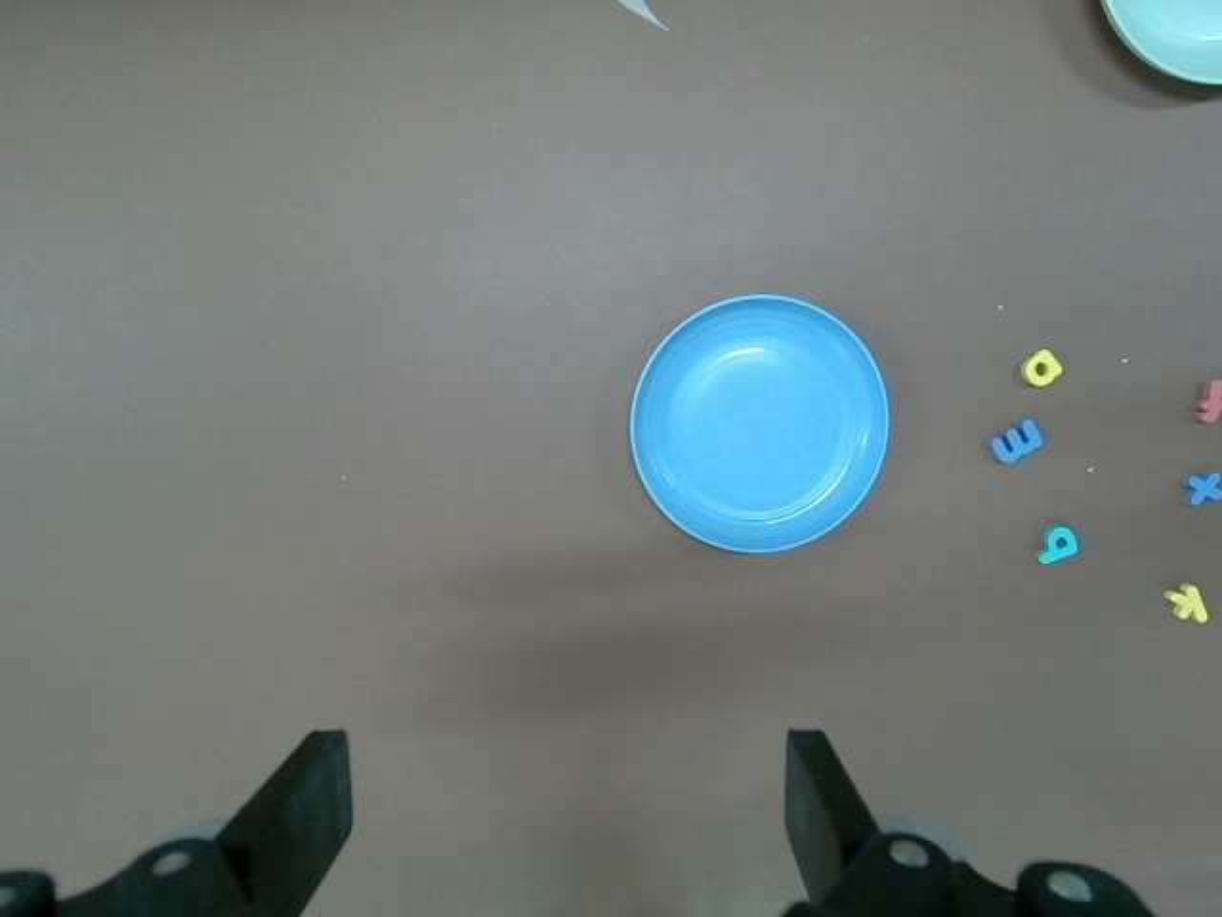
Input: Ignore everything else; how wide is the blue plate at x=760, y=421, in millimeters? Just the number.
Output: 196
